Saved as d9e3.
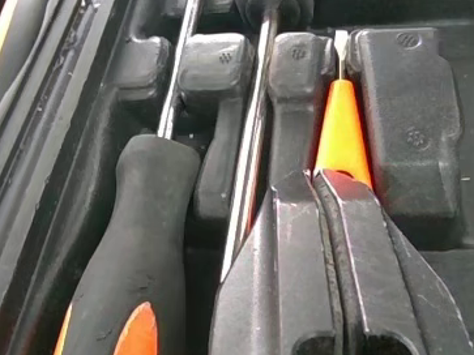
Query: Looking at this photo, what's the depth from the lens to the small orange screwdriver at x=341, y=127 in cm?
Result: around 11.1 cm
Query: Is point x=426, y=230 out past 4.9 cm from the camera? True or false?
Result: true
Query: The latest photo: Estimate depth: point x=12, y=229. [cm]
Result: around 10.7 cm
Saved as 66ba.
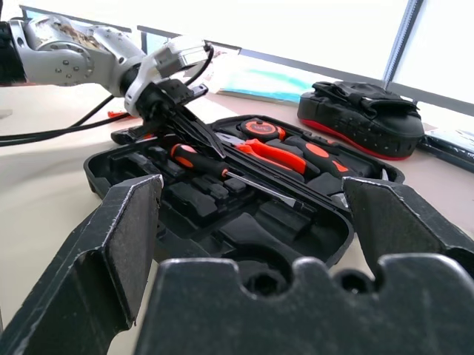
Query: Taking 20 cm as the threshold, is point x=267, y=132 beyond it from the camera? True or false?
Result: true
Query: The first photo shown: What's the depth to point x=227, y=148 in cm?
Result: around 11.7 cm
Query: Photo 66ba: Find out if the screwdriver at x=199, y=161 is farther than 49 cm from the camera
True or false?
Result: false
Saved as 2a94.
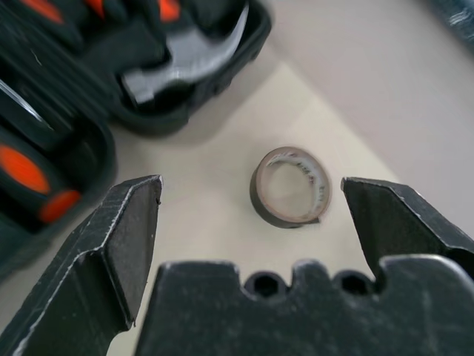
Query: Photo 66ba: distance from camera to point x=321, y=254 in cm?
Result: around 23.2 cm
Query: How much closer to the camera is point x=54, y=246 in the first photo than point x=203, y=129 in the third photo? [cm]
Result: 8.4 cm
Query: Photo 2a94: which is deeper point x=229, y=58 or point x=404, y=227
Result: point x=229, y=58
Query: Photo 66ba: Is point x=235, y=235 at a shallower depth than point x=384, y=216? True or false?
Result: false
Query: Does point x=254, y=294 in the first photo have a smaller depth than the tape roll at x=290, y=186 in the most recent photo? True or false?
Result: true
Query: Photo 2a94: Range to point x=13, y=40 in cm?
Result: around 16.4 cm
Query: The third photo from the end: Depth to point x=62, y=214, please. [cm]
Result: around 11.2 cm
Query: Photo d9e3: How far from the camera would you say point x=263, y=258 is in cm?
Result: around 7.0 cm
